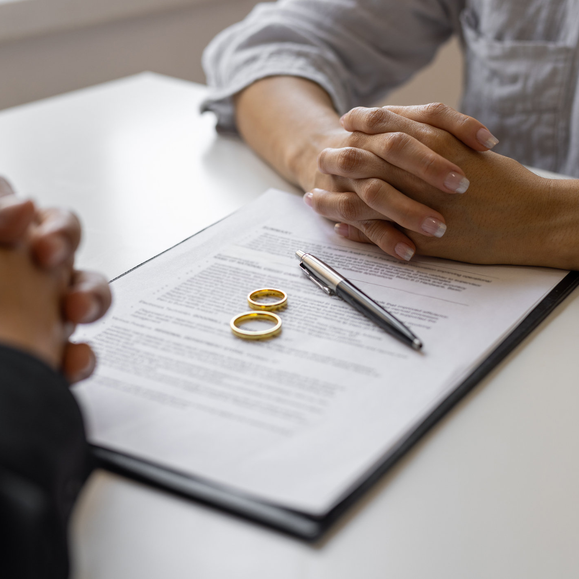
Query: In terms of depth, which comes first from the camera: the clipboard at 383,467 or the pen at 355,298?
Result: The clipboard
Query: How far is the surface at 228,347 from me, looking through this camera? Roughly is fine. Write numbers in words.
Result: Six hundred forty-four millimetres
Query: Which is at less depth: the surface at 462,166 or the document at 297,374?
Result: The document at 297,374
